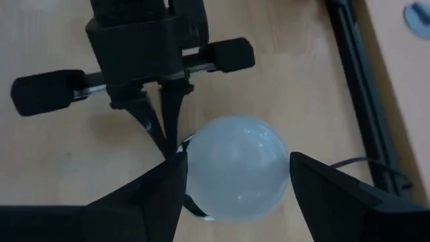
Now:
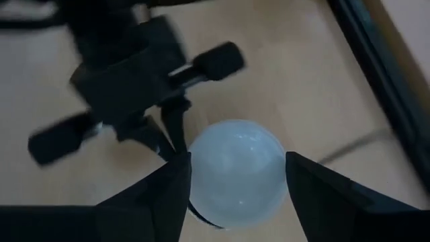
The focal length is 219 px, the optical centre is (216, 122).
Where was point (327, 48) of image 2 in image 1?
[325, 69]
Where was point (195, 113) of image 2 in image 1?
[188, 102]
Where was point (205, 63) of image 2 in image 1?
[216, 51]
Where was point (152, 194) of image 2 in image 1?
on the gripper
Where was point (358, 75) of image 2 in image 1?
[347, 100]
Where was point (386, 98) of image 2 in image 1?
[368, 126]
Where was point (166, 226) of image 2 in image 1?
on the gripper
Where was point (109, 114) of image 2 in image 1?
[113, 75]
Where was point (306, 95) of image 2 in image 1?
[298, 108]
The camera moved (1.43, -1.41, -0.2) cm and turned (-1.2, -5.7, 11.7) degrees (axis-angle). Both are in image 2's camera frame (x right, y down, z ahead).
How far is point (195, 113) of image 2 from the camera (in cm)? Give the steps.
In image 1: (188, 102)
Lens distortion: small
With the camera's turn undone = (188, 102) rotated by (1.2, 5.7, -11.7) degrees = (206, 101)
Parallax in y = 101 - 113 = -12 px
Pixels from centre = 101 - 122 = -21 px
Depth = (focal length * move down - pixels from centre * move ahead) / parallax = (219 * (-1.41) - (-21) * (-0.2)) / (-12) = (-308.79 - 4.2) / (-12) = -312.99 / (-12) = 26.1 cm
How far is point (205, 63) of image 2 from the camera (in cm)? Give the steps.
In image 1: (216, 51)
Lens distortion: small
With the camera's turn undone = (216, 51) rotated by (1.2, 5.7, -11.7) degrees = (223, 45)
Parallax in x = 223 - 205 = 18 px
Pixels from centre = 223 - 216 = 7 px
Depth = (focal length * move right - pixels from centre * move ahead) / parallax = (219 * 1.43 - 7 * (-0.2)) / 18 = (313.17 - (-1.4)) / 18 = 314.57 / 18 = 17.5 cm
